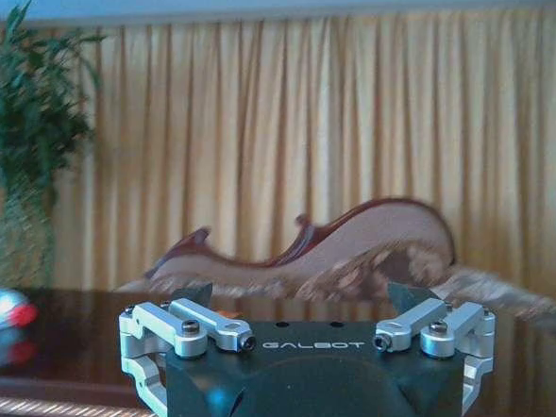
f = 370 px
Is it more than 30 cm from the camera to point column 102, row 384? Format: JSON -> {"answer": true}
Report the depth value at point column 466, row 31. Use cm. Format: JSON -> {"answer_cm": 246.2}
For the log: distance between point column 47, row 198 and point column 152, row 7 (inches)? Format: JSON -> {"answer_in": 54.2}
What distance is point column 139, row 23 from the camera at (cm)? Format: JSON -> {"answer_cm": 267.7}
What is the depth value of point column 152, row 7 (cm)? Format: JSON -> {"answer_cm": 235.7}
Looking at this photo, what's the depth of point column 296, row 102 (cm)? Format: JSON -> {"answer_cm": 258.2}
